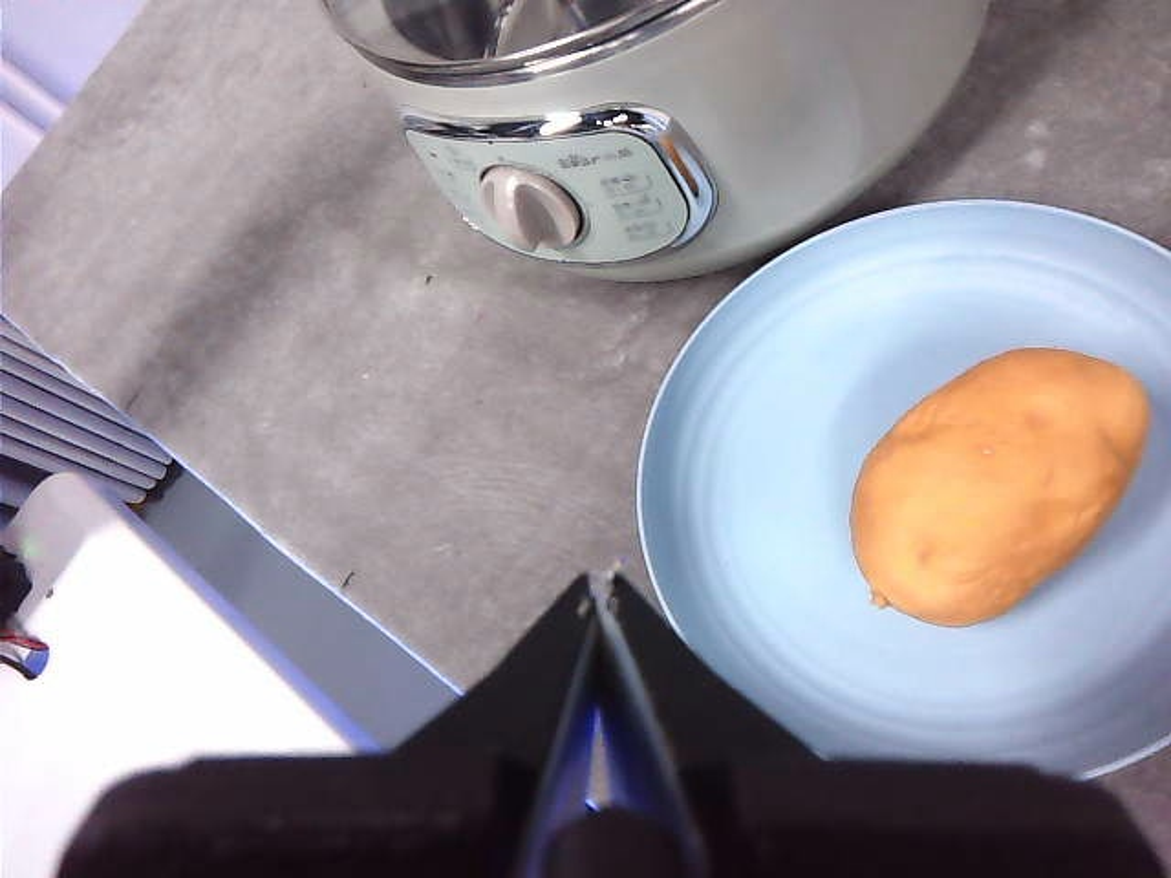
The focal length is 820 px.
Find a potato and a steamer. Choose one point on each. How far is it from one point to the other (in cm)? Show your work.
Potato: at (1001, 483), depth ≈ 22.4 cm
Steamer: at (824, 110), depth ≈ 27.7 cm
Difference in the image plane ≈ 12.6 cm
Depth difference = 27.7 - 22.4 = 5.3 cm
Total distance = √(difference in the image plane² + depth difference²) = √(12.6² + 5.3²) = 13.7 cm
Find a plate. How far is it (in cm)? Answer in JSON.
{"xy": [769, 421], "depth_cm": 31.8}
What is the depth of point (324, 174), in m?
0.504
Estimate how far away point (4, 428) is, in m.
1.332
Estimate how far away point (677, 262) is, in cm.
32.6
